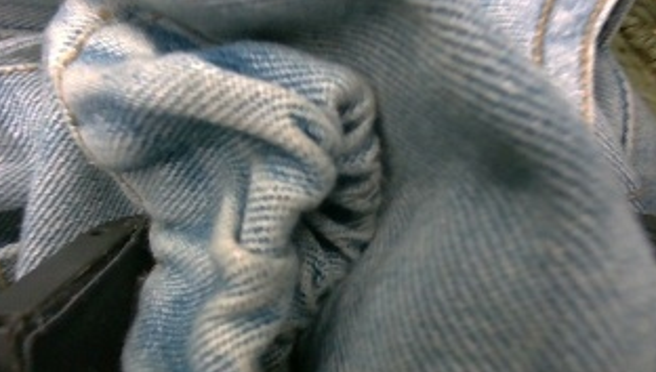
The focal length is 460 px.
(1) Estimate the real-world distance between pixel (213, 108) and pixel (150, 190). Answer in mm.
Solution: 19 millimeters.
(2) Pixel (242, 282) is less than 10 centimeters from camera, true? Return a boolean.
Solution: True
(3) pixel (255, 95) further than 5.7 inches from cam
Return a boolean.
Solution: False
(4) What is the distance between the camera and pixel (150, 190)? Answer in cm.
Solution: 7 centimeters.
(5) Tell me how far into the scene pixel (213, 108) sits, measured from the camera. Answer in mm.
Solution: 63 millimeters.
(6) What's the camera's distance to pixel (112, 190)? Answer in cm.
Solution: 9 centimeters.
